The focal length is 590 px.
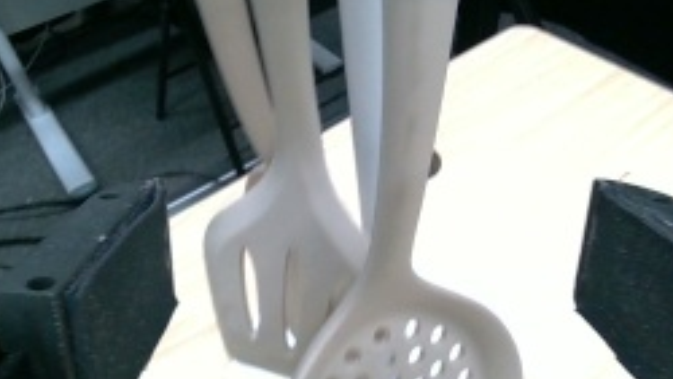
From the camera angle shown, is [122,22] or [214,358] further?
[122,22]

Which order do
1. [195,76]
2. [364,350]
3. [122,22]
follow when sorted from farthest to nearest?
[122,22] → [195,76] → [364,350]

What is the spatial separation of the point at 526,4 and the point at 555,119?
108.4 centimetres

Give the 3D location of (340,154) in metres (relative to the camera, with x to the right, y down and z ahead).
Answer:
(0.004, -0.031, 0.532)

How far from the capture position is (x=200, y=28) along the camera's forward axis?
1143 mm

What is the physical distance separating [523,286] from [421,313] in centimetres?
24.8

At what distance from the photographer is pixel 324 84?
5.452 feet

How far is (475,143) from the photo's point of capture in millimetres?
530

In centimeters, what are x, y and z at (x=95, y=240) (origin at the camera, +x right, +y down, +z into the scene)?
(-3.4, 0.7, 8.1)

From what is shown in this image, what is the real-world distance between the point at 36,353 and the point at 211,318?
1.167 ft

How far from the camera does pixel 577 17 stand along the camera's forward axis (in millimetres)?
1535

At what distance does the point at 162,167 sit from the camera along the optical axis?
58.39 inches

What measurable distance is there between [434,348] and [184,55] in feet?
5.638

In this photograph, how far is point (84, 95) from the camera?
1.720 m

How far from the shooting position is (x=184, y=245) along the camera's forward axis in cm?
46.5

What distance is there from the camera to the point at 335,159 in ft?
1.735

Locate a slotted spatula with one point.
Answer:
(265, 278)

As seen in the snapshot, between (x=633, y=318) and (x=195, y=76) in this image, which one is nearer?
(x=633, y=318)
